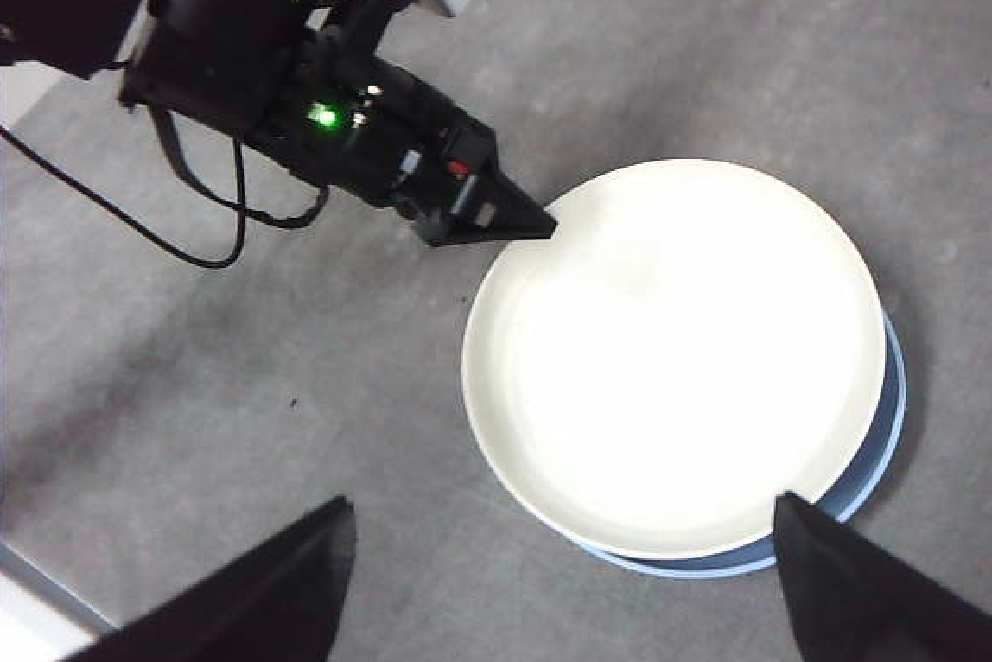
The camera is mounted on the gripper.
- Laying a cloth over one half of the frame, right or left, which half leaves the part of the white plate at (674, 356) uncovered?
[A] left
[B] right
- A
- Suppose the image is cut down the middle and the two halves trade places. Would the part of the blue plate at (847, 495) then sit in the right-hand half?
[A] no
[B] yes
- A
